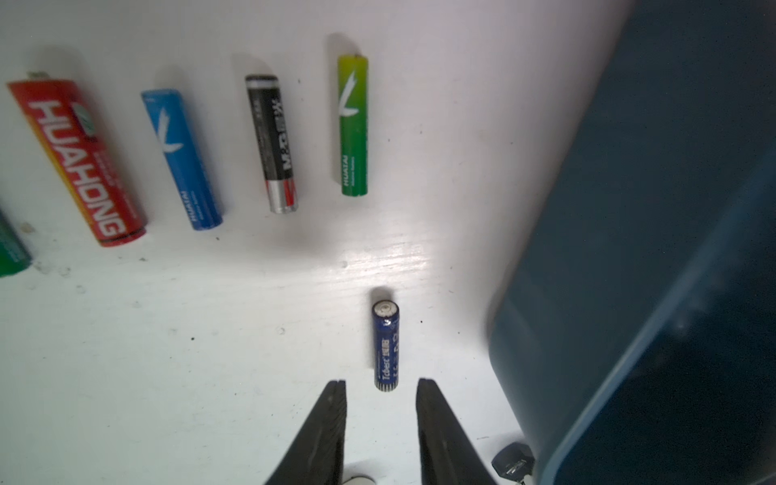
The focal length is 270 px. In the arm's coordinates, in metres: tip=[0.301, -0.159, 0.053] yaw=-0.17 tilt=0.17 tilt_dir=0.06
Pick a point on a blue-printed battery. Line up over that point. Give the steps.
Blue-printed battery: at (163, 102)
Where the gripper would land: (372, 321)
Offset right in the image ~ -0.062 m
Offset up in the image ~ 0.087 m
Image right, in the arm's axes = (cos(yaw), sin(yaw)) = (cos(-0.17), sin(-0.17)) = (0.986, -0.169)
Image up, in the arm's axes = (-sin(yaw), cos(yaw)) = (0.169, 0.986)
Move = offset right * image right + offset up * image up = -0.062 * (0.986, -0.169) + 0.087 * (0.169, 0.986) = (-0.046, 0.096) m
New position = tip + move = (0.301, -0.159) + (-0.046, 0.096) = (0.255, -0.063) m
Distance to move = sqrt((-0.046)**2 + 0.096**2) = 0.106 m
Lined up already (within 0.02 m)? 0.106 >= 0.02, so no
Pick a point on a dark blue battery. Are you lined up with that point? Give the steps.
Dark blue battery: at (386, 308)
Where the gripper would land: (372, 321)
Offset right in the image ~ 0.006 m
Offset up in the image ~ 0.004 m
Image right, in the arm's axes = (cos(yaw), sin(yaw)) = (cos(-0.17), sin(-0.17)) = (0.986, -0.169)
Image up, in the arm's axes = (-sin(yaw), cos(yaw)) = (0.169, 0.986)
Move = offset right * image right + offset up * image up = 0.006 * (0.986, -0.169) + 0.004 * (0.169, 0.986) = (0.007, 0.003) m
New position = tip + move = (0.301, -0.159) + (0.007, 0.003) = (0.308, -0.156) m
Distance to move = sqrt(0.007**2 + 0.003**2) = 0.008 m
Lined up (within 0.02 m)? 0.008 < 0.02, so yes
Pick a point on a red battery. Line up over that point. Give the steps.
Red battery: at (101, 203)
Where the gripper would land: (372, 321)
Offset right in the image ~ -0.087 m
Offset up in the image ~ 0.060 m
Image right, in the arm's axes = (cos(yaw), sin(yaw)) = (cos(-0.17), sin(-0.17)) = (0.986, -0.169)
Image up, in the arm's axes = (-sin(yaw), cos(yaw)) = (0.169, 0.986)
Move = offset right * image right + offset up * image up = -0.087 * (0.986, -0.169) + 0.060 * (0.169, 0.986) = (-0.076, 0.074) m
New position = tip + move = (0.301, -0.159) + (-0.076, 0.074) = (0.225, -0.085) m
Distance to move = sqrt((-0.076)**2 + 0.074**2) = 0.106 m
Lined up already (within 0.02 m)? 0.106 >= 0.02, so no
